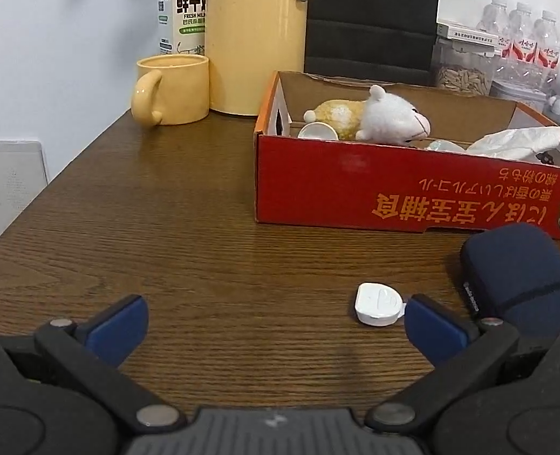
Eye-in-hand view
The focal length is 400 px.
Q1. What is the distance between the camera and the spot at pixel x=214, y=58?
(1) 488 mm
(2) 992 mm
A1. 1

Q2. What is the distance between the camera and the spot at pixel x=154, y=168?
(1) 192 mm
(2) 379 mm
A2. 2

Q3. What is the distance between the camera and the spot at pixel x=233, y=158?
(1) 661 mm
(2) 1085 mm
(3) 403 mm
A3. 3

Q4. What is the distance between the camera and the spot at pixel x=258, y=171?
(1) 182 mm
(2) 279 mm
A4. 2

